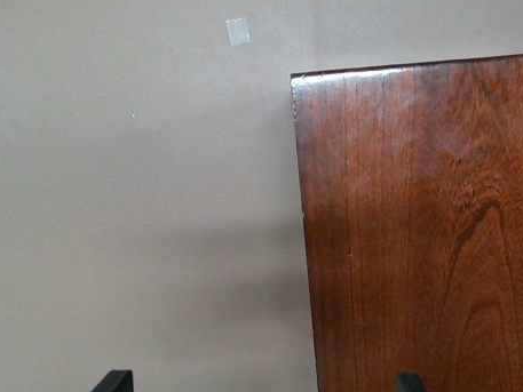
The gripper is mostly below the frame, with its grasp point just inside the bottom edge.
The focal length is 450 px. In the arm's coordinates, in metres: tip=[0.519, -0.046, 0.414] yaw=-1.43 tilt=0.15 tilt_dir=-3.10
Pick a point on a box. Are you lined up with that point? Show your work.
Box: pixel (462, 246)
Spot straight below the gripper: (289, 187)
Gap right in the image ≈ 0.151 m
Gap up in the image ≈ -0.016 m
Image right, in the arm's axes = (cos(yaw), sin(yaw)) = (cos(-1.43), sin(-1.43)) = (0.140, -0.990)
Image up, in the arm's axes = (-sin(yaw), cos(yaw)) = (0.990, 0.140)
Move = gap right × image right + gap up × image up = 0.151 × (0.140, -0.990) + (-0.016) × (0.990, 0.140) = (0.005, -0.152) m
Goal = tip + move = (0.519, -0.046) + (0.005, -0.152) = (0.524, -0.198) m
Length of the move = √(0.005² + (-0.152)²) = 0.152 m
Lined up (within 0.02 m)? 0.152 ≥ 0.02, so no
